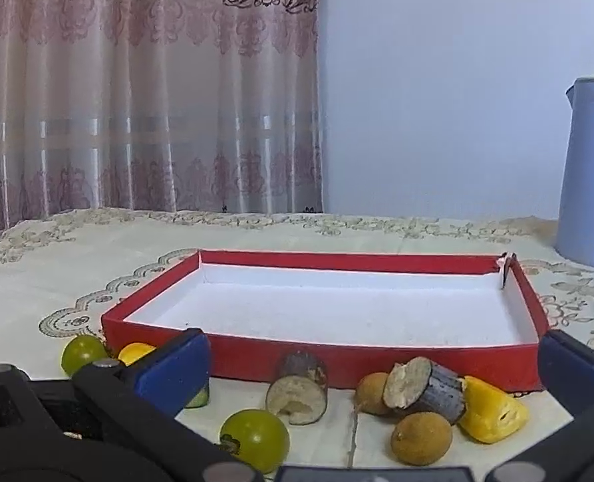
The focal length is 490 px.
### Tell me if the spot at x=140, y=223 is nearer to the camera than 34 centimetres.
no

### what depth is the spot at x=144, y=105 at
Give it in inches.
That's 46.4 inches.

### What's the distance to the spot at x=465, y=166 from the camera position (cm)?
The depth is 126.7 centimetres.

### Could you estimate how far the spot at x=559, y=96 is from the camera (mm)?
Approximately 1045 millimetres.

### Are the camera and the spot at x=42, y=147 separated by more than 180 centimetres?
no

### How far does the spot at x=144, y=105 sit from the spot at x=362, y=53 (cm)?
The distance is about 66.3 centimetres.

